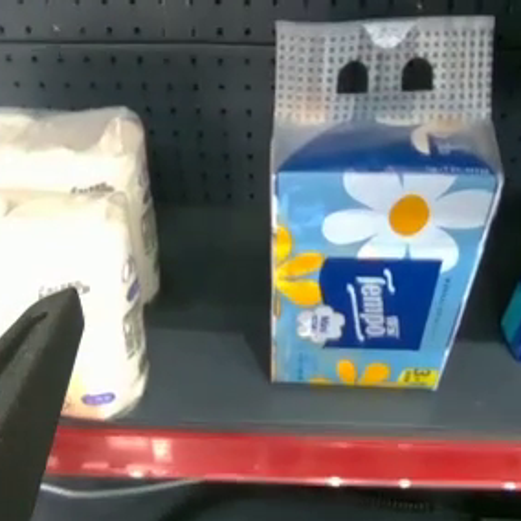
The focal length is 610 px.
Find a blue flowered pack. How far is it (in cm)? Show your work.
Pixel: (386, 167)
Edge pixels: (272, 202), (496, 202)
Size in the image = 496 - 272 = 224 px
Physical size ≈ 13.2 cm
Distance from the camera = focal length * physical size / size in the image = 610 * 13.2 / 224 = 35.9 cm
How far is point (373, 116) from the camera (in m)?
0.370
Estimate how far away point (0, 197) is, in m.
0.415
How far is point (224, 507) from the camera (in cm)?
85.5
